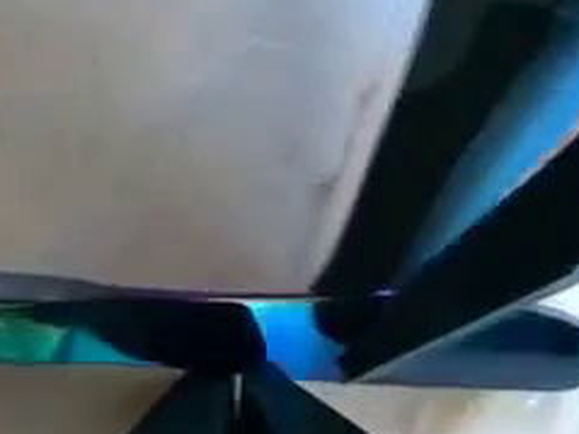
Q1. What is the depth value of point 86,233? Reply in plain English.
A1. From where the picture was taken, point 86,233 is about 11.2 centimeters away.

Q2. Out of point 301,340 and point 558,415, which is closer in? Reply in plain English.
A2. Of point 301,340 and point 558,415, the lower depth value goes to point 301,340.

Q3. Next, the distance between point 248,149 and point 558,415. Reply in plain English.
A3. The distance separating point 248,149 and point 558,415 is roughly 9.3 centimeters.

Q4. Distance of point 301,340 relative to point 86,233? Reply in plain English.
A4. The direct distance between point 86,233 and point 301,340 works out to 3.9 centimeters.

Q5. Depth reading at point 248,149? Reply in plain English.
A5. The camera is separated from point 248,149 by 13.1 centimeters.

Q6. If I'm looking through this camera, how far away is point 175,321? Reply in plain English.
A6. Point 175,321 sits 11.5 centimeters from the camera.

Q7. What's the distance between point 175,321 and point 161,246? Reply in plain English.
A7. The Euclidean distance from point 175,321 to point 161,246 measures 1.2 centimeters.

